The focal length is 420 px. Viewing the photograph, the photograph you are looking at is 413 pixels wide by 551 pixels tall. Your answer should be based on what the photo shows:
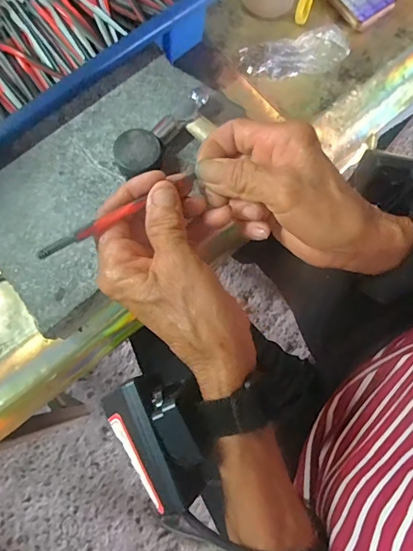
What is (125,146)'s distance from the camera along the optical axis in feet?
1.107

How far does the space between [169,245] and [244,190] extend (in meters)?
0.062

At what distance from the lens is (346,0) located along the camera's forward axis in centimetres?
45.0

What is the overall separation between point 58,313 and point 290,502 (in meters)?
0.207

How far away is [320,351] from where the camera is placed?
1.565 feet

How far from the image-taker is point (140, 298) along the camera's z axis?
0.708ft

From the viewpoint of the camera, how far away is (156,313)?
0.704ft

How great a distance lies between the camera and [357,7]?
1.471 ft

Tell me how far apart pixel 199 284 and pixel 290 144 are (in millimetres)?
98

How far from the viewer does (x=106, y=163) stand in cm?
35.6

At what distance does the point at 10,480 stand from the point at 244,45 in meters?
0.864

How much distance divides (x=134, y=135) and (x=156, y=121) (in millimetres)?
38

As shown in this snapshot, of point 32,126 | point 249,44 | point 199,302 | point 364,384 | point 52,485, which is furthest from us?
point 52,485

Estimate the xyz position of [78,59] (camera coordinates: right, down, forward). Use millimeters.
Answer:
(-119, -202, 391)

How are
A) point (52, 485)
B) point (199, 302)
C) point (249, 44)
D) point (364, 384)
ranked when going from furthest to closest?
1. point (52, 485)
2. point (249, 44)
3. point (364, 384)
4. point (199, 302)

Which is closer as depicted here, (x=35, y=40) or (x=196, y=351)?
(x=196, y=351)

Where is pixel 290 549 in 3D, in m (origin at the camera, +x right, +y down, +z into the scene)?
(0.045, 0.146, 0.225)

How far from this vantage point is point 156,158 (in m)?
0.342

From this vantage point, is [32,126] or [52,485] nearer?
[32,126]

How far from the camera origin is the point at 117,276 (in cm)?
21.9

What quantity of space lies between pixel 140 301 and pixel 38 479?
785mm

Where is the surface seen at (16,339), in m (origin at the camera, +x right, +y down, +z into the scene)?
(-0.169, 0.057, 0.372)

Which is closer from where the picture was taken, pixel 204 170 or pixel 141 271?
pixel 141 271
